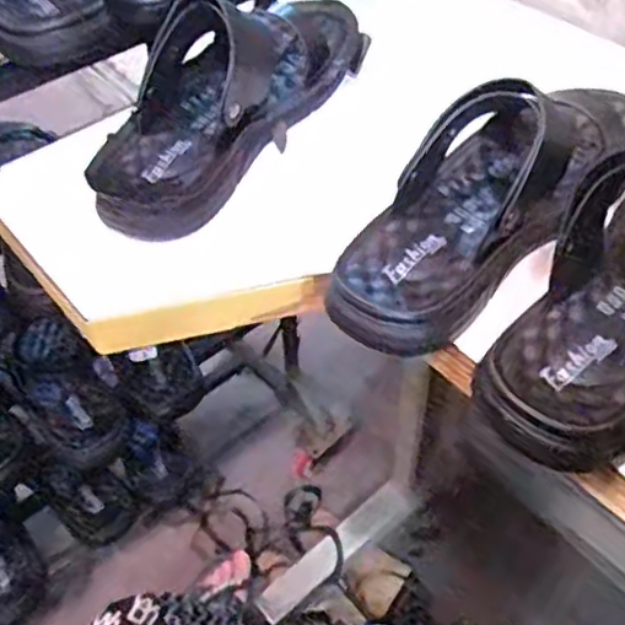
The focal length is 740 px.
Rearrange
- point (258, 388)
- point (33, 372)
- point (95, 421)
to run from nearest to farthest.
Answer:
1. point (33, 372)
2. point (95, 421)
3. point (258, 388)

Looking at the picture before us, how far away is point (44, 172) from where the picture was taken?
65.4 cm

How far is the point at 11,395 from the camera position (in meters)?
0.940

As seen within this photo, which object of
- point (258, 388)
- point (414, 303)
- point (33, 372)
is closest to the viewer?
point (414, 303)

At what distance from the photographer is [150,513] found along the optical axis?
45.30 inches

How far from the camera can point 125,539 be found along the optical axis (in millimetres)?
1142

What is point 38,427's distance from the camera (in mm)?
984

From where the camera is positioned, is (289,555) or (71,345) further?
(289,555)

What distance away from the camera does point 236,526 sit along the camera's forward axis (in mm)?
1228

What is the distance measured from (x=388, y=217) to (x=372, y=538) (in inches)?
27.88

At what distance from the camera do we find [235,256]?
1021 millimetres

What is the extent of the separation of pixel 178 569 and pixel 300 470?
24.0 centimetres

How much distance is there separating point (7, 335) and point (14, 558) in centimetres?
34.1

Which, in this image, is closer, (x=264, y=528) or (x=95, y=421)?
(x=95, y=421)

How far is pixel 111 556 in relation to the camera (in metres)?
1.134

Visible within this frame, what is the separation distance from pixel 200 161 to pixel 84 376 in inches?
20.51

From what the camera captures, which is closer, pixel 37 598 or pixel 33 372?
pixel 33 372

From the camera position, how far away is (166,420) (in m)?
1.105

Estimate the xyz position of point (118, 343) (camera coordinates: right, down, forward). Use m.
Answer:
(-0.132, 0.020, 0.514)

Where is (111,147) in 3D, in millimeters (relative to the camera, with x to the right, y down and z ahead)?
(-155, -128, 567)

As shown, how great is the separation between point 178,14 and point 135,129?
9.5 centimetres

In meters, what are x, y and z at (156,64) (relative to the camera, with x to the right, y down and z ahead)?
(-0.122, -0.195, 0.571)

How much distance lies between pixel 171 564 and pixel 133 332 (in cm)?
78.1
